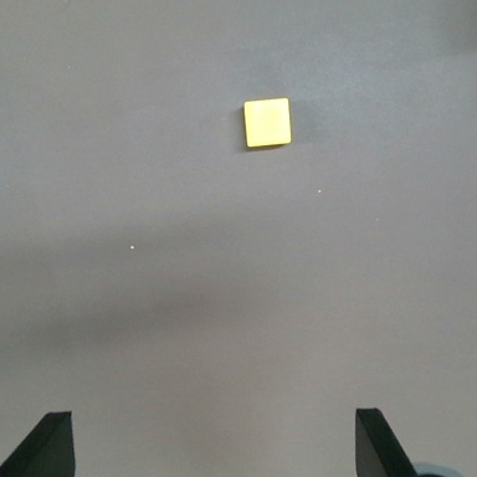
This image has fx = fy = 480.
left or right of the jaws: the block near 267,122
right

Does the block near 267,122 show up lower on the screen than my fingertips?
No.

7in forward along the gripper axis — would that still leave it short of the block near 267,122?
Yes.

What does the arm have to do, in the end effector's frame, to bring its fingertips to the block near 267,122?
1.5in right; 6.0in up; 15.7in forward.

